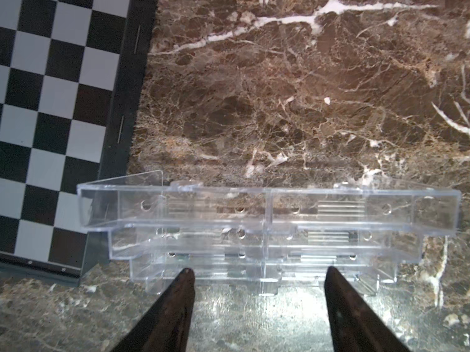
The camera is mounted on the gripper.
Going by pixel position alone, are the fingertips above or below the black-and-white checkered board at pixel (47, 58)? below
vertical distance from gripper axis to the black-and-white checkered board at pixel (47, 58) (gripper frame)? up 3 inches
